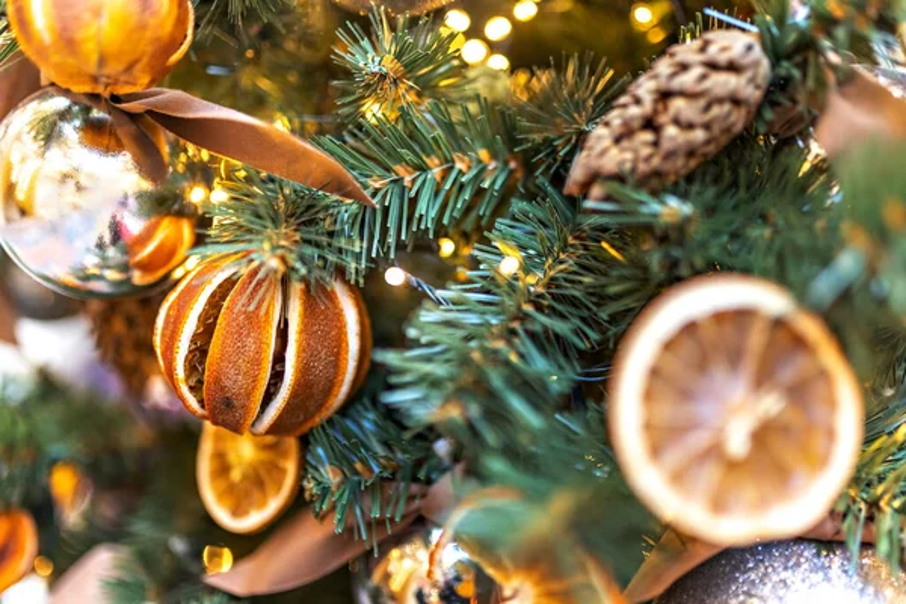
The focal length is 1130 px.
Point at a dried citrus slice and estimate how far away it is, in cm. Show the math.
Pixel: (733, 412)
Opposite edges: (678, 286), (787, 536)
Apparent size = √((787 − 678)² + (536 − 286)²) = 273 px
Physical size ≈ 6.7 cm
Distance = focal length × physical size / apparent size = 1130 × 6.7 / 273 = 27.7 cm
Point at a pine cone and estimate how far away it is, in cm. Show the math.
Pixel: (677, 114)
Opposite edges: (570, 194), (761, 50)
Apparent size = √((761 − 570)² + (194 − 50)²) = 239 px
Physical size ≈ 6.4 cm
Distance = focal length × physical size / apparent size = 1130 × 6.4 / 239 = 30.3 cm
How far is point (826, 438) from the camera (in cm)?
27.7
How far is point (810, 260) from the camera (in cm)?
28.7
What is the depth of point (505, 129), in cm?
38.1
